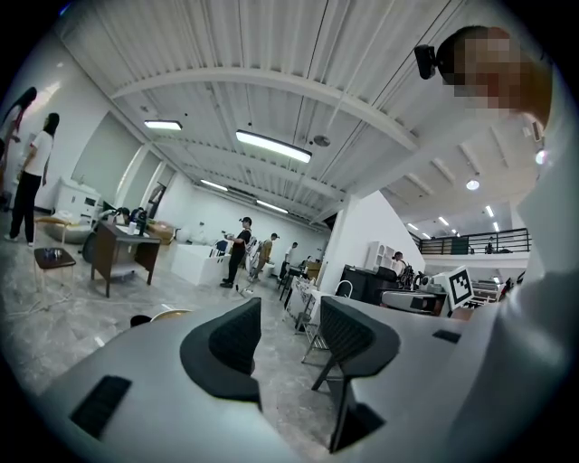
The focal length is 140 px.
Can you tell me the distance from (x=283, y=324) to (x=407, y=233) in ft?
15.03

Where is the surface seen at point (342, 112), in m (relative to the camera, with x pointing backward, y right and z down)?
(-1.244, 0.616, -1.394)

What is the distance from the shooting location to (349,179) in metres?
2.47

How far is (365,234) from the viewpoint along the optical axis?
340.5 centimetres

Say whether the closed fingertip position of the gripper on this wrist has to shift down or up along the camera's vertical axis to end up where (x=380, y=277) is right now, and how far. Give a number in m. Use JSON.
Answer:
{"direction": "down", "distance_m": 0.595}

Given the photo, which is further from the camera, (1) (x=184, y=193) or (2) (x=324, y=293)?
(1) (x=184, y=193)

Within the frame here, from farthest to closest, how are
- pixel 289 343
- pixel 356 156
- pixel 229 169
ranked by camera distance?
1. pixel 229 169
2. pixel 356 156
3. pixel 289 343

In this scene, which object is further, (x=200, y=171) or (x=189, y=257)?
(x=200, y=171)

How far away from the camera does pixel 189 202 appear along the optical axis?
4901 millimetres

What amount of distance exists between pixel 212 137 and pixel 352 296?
4091 mm

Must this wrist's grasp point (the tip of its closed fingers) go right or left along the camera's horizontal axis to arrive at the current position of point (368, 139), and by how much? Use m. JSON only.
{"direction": "right", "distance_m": 1.037}

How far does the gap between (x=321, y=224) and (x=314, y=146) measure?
356.6 centimetres

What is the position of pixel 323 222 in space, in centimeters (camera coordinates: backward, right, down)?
(-501.9, 125.7, -31.3)

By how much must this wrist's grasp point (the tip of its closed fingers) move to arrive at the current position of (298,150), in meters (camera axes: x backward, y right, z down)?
(-1.651, 0.109, -1.193)

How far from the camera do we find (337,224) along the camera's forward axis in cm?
342.4

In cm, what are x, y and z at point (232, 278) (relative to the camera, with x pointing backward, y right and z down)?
(-285.8, -127.9, 107.8)

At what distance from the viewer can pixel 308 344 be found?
1713 millimetres

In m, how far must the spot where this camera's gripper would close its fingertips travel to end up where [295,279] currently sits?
2.63

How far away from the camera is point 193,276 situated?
2.24 metres

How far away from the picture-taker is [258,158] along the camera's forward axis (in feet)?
9.24

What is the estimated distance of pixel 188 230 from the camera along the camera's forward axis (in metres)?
4.79

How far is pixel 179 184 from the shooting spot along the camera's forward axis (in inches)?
181.98

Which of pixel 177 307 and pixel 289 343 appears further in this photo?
pixel 289 343

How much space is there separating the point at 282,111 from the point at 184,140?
3.02 metres

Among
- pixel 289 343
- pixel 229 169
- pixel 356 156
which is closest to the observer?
pixel 289 343

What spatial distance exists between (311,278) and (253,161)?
315.9 cm

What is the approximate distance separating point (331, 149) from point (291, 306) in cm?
275.2
